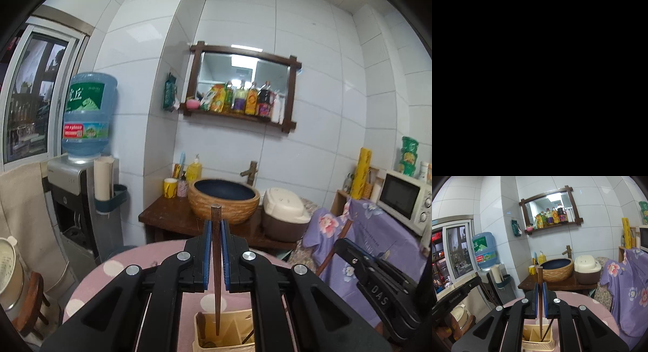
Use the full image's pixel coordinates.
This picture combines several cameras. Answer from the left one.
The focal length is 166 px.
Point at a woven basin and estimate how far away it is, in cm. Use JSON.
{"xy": [224, 201], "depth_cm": 71.8}
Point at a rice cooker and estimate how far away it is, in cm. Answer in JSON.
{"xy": [286, 214], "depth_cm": 63.8}
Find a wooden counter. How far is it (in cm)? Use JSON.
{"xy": [172, 216], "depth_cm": 79.9}
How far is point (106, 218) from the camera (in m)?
0.689
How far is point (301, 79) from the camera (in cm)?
89.2
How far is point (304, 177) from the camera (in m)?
1.074
